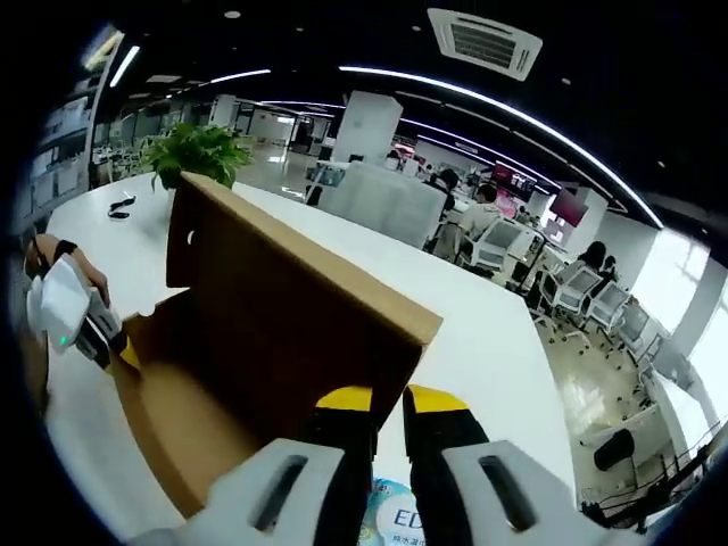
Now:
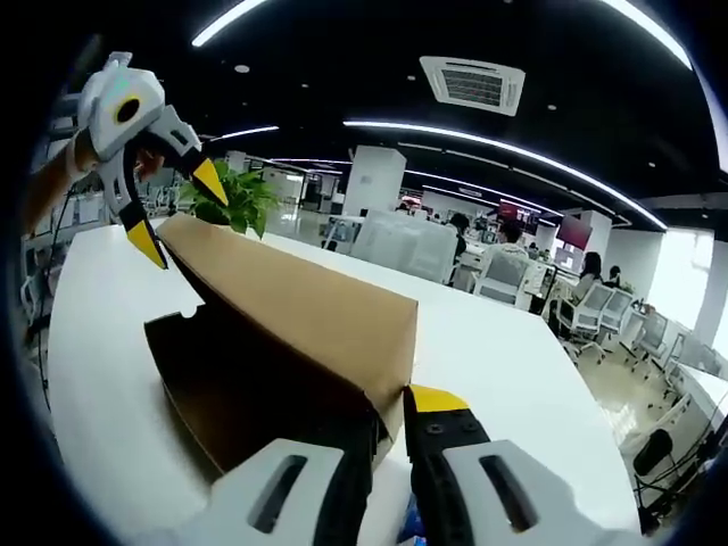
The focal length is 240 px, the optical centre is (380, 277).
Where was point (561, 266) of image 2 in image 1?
[550, 239]
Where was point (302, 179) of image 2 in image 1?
[293, 121]
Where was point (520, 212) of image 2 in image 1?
[515, 177]
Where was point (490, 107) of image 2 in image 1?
[499, 68]
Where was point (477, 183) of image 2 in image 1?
[474, 140]
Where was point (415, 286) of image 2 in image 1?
[398, 252]
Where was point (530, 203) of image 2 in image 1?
[527, 168]
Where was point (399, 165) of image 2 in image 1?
[395, 113]
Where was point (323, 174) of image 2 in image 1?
[315, 117]
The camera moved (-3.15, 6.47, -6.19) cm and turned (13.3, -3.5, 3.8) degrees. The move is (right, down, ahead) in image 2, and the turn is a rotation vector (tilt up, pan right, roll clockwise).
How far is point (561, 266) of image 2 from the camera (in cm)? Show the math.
Match in image 1: (550, 239)
Lens distortion: too large to triangulate
Estimated depth: about 263.7 cm
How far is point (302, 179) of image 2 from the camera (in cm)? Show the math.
Match in image 1: (293, 121)
Lens distortion: too large to triangulate
Estimated depth: about 535.4 cm
